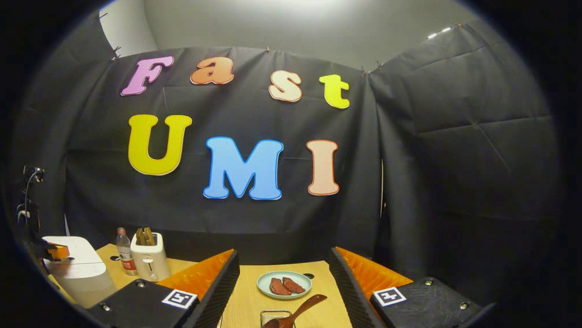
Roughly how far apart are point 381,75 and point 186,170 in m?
1.366

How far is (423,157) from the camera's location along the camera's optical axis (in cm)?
71.9

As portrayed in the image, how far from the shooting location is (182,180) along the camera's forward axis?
27.38 inches

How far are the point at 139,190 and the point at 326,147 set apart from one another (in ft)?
3.043

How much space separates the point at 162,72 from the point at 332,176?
1113 mm

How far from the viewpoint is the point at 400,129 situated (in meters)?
0.881

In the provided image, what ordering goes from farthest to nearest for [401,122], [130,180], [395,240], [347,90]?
1. [347,90]
2. [401,122]
3. [395,240]
4. [130,180]

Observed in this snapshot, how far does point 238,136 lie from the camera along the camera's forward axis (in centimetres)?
80.6

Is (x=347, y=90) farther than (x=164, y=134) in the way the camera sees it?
Yes

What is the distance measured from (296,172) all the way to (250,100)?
0.460m

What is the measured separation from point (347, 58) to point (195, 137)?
143.3 cm

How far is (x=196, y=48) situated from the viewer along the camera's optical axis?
796 millimetres

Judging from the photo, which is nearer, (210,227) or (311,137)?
(210,227)

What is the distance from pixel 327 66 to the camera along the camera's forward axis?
1.073 meters

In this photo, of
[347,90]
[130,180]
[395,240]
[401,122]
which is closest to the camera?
[130,180]

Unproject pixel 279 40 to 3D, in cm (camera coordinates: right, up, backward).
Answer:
(-7.6, 111.9, -115.6)

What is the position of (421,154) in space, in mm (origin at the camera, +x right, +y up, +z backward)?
(628, 59, -733)

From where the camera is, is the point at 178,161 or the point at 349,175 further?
the point at 349,175

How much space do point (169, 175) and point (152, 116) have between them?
1.112ft

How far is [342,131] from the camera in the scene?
3.185 ft

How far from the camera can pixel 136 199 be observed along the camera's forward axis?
598 millimetres

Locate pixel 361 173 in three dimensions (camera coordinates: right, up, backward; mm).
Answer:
(368, -54, -914)

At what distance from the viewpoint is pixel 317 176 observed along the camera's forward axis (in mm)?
871
